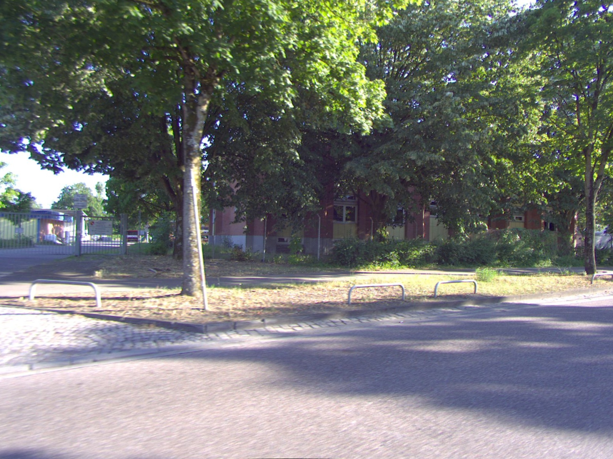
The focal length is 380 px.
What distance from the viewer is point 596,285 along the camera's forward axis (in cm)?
1257

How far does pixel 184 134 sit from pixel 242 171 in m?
9.91

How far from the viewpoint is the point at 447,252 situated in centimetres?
1959

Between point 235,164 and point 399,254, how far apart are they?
344 inches

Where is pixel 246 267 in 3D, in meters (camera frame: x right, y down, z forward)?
(-2.20, 1.35, 13.69)

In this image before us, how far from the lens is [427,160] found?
14.3m

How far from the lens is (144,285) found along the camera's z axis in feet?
30.8

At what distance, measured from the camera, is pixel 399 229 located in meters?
33.6

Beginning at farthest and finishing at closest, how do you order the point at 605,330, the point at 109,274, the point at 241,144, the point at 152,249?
1. the point at 152,249
2. the point at 241,144
3. the point at 109,274
4. the point at 605,330

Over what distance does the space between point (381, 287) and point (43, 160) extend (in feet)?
52.8

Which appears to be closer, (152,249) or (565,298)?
(565,298)

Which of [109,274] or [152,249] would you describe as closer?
[109,274]

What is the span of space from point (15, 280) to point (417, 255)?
15.5 meters

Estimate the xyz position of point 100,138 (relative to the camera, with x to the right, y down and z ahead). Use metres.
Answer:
(-6.81, -2.89, 12.26)

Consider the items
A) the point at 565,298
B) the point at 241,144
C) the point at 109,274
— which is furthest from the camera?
the point at 241,144

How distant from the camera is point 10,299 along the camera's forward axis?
22.4 feet

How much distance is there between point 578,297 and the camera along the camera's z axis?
404 inches

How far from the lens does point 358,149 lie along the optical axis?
18204 mm

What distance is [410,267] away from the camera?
16.1m

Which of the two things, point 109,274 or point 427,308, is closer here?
point 427,308

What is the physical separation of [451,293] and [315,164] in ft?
40.8

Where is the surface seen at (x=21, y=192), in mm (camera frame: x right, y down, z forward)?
(-26463, -3299, 34068)

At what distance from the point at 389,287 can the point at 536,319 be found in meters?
3.71
